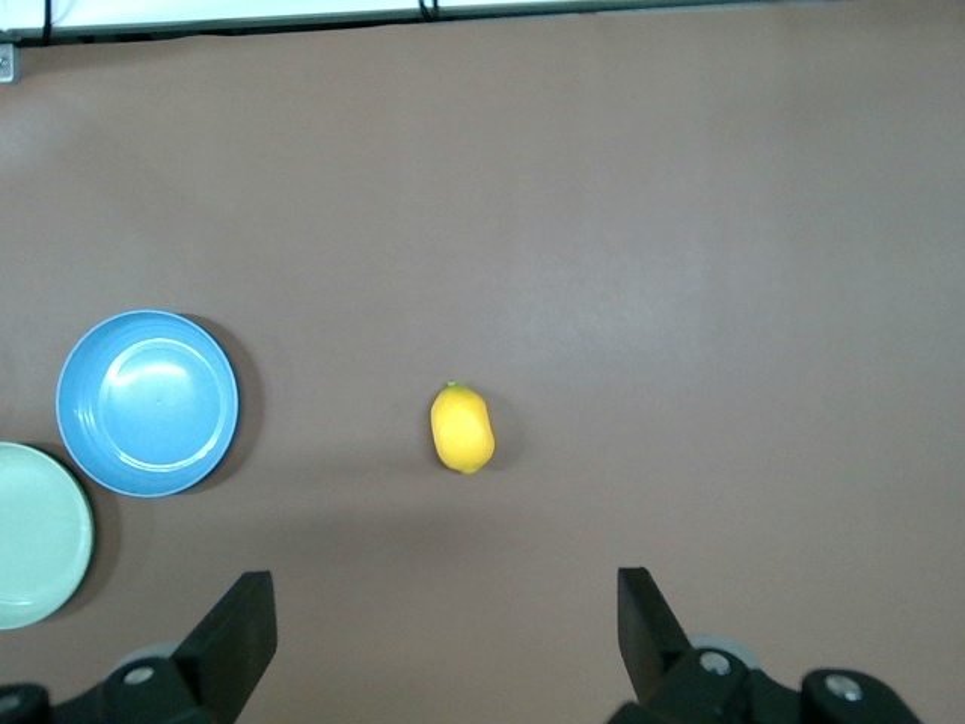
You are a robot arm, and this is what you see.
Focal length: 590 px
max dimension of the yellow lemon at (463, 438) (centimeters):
9.2
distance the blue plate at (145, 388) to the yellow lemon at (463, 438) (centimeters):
35.6
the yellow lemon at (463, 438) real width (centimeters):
5.5
